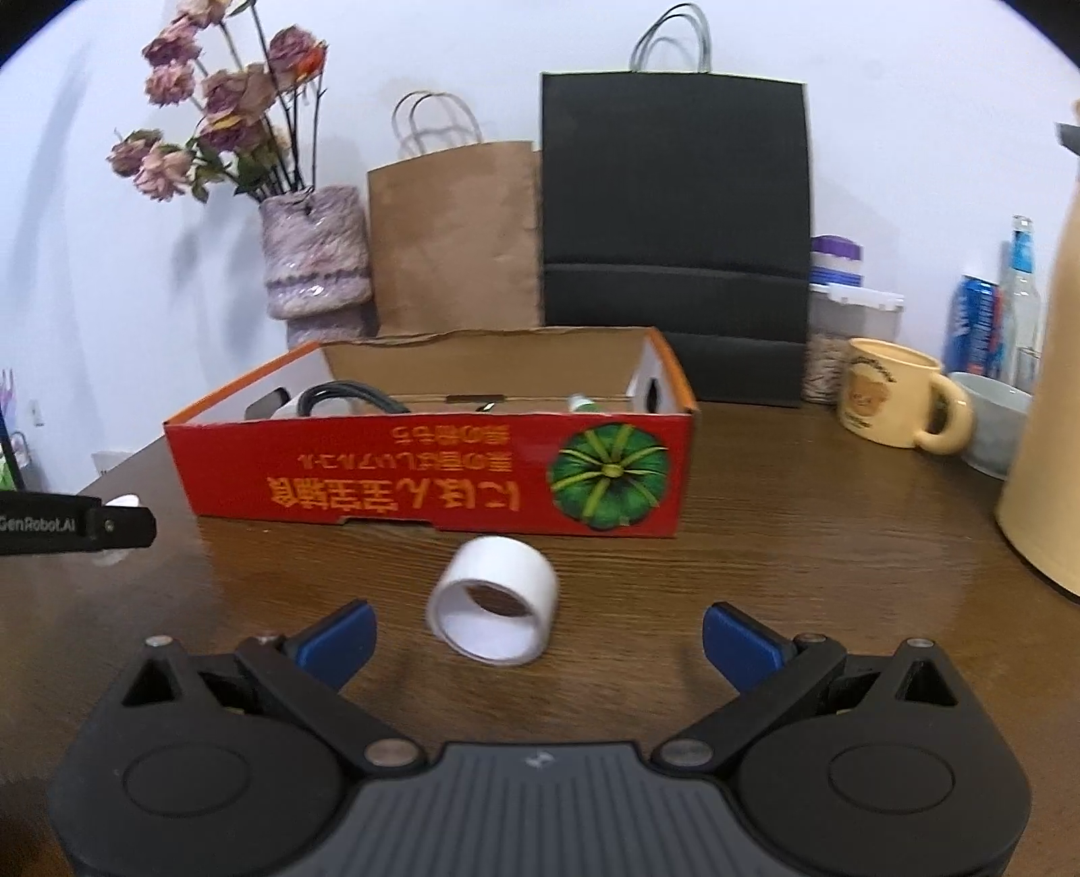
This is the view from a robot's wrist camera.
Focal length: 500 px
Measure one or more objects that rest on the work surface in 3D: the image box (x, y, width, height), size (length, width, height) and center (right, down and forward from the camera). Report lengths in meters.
- white tape roll: [427, 536, 131, 130]; [0.048, 0.022, 0.044]; [-0.017, 0.064, 0.183] m

